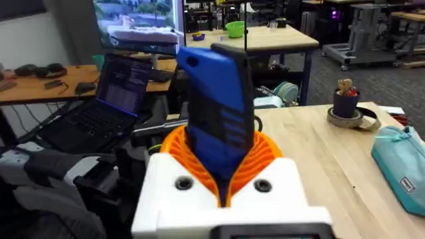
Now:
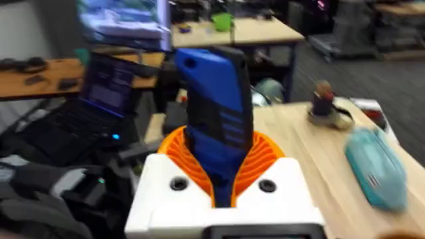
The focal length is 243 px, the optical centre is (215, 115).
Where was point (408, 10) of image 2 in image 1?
out of view
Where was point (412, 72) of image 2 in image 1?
out of view
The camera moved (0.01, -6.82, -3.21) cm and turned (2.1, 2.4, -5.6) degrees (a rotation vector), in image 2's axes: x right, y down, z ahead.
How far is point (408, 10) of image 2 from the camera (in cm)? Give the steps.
Same point in image 1: out of view, so can't triangulate
Depth ~ 368.5 cm
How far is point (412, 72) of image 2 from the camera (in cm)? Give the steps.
Same point in image 1: out of view, so can't triangulate
Depth ~ 395.2 cm
